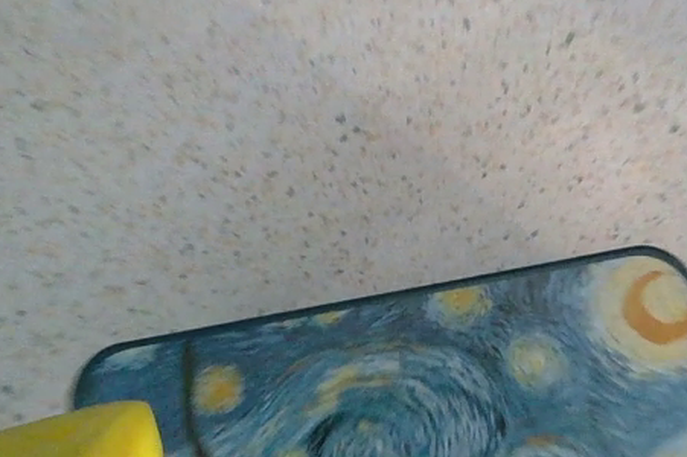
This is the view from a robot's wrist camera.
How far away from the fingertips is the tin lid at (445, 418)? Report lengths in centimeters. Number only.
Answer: 6
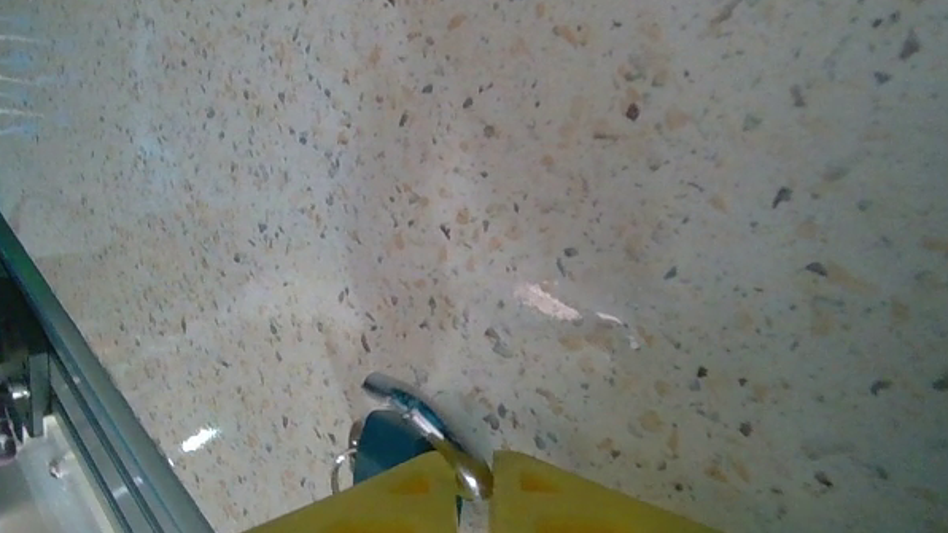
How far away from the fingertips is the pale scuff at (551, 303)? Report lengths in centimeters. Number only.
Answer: 3
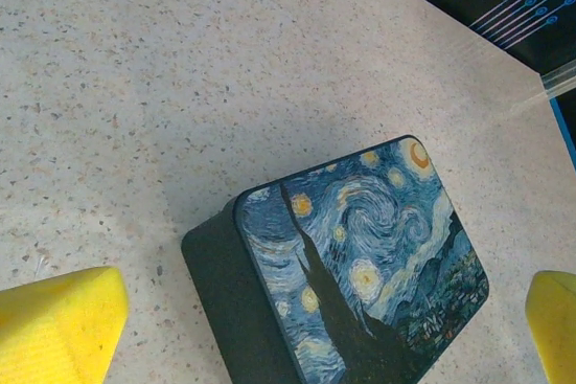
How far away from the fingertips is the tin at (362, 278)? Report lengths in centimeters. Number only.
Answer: 14
